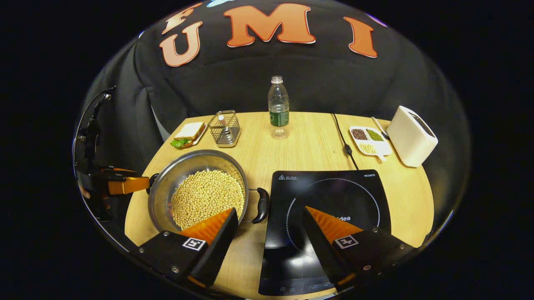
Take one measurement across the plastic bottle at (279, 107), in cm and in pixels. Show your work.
Physical span ≈ 6.0 cm
Opposite edges: (268, 107), (289, 107)
Span in pixels = 289 − 268 = 21 px
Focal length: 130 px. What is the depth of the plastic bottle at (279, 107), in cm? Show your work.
Depth = focal length × physical span ÷ span in pixels = 130 × 6.0 ÷ 21 = 37.1 cm
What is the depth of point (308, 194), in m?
0.24
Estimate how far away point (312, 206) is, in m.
0.22
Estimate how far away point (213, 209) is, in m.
0.26
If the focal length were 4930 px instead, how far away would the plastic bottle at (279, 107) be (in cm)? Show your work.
Depth = focal length × physical span ÷ span in pixels = 4930 × 6.0 ÷ 21 = 1408.6 cm
